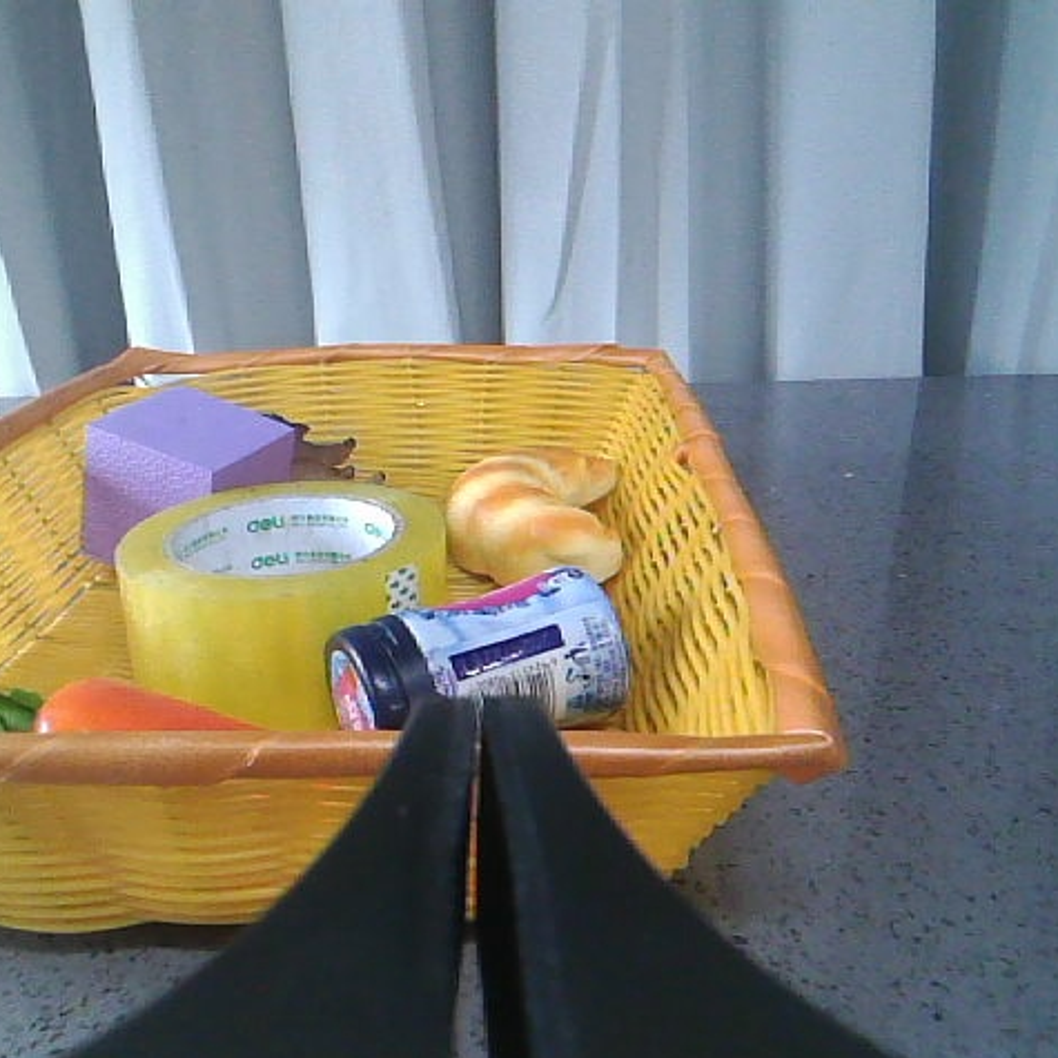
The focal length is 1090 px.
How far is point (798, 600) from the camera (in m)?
0.44
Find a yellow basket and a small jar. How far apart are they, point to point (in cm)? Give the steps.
Yellow basket: pixel (45, 834), depth ~ 23.8 cm
Small jar: pixel (540, 640), depth ~ 32.3 cm
Gap across the image ~ 11.6 cm
Depth gap = 32.3 - 23.8 = 8.5 cm
Distance = sqrt(gap across the image**2 + depth gap**2) = sqrt(11.6**2 + 8.5**2) = 14.4 cm
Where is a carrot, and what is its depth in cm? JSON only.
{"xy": [94, 702], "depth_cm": 28.5}
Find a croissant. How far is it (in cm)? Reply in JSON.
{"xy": [515, 513], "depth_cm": 42.8}
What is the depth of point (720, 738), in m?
0.22
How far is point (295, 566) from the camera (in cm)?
41.8
